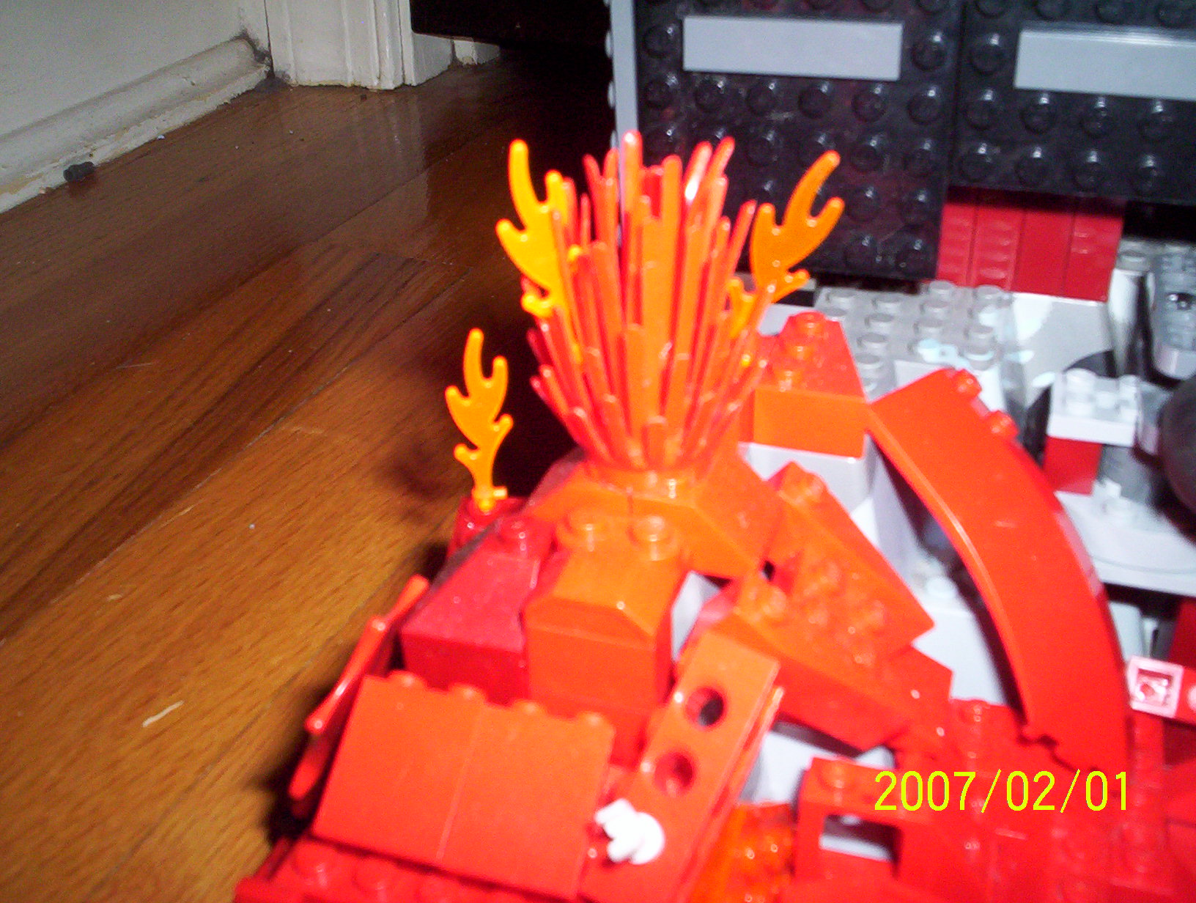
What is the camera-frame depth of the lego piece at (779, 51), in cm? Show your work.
Opposite edges: (682, 41), (901, 52)
Real span across the line of sight ≈ 3.2 cm
Span in pixels = √((901 - 682)² + (52 - 41)²) = 219 px
Focal length ≈ 1320 px
Depth = focal length × real span / span in pixels = 1320 × 3.2 / 219 = 19.3 cm
